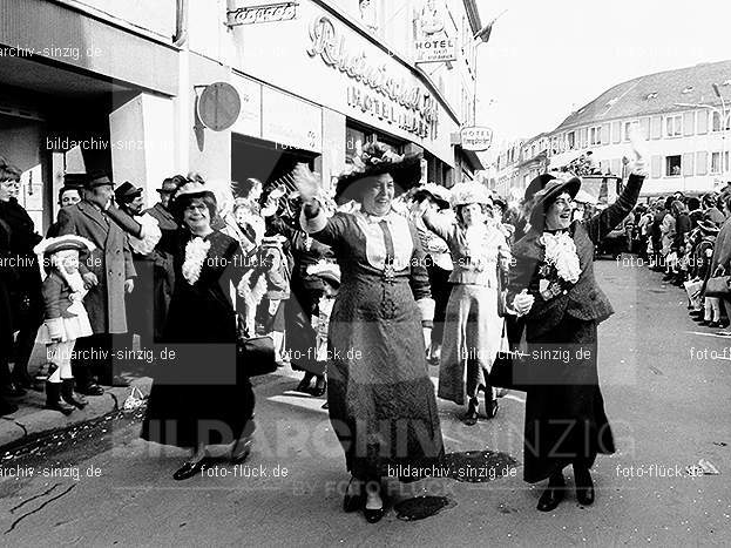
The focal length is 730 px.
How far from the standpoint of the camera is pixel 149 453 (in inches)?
207

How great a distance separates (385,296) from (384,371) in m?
0.43

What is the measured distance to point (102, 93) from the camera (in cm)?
943

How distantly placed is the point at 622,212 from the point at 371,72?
1380cm

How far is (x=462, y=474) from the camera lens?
4.80 meters

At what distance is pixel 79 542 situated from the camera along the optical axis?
384 centimetres

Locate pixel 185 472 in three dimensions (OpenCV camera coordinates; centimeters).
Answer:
(-116, 128, 477)

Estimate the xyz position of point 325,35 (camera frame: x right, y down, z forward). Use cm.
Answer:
(-78, -467, 1442)

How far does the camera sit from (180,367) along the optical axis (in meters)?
4.84

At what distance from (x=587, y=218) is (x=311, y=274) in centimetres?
301

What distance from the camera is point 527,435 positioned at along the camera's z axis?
173 inches

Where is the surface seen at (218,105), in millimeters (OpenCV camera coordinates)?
(-2083, -2400, 10463)

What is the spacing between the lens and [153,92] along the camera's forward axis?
9706mm

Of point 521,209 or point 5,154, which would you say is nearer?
point 521,209

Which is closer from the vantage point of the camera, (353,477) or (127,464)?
(353,477)

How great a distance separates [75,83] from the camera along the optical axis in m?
8.88

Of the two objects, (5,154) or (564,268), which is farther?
(5,154)

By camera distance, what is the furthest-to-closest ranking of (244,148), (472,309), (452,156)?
(452,156), (244,148), (472,309)

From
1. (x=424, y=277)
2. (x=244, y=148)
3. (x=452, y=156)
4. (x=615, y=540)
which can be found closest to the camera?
(x=615, y=540)

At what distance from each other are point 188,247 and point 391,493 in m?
2.05

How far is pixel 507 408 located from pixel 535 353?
2.11 m

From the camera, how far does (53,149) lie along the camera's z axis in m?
9.53

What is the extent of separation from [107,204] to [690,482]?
209 inches
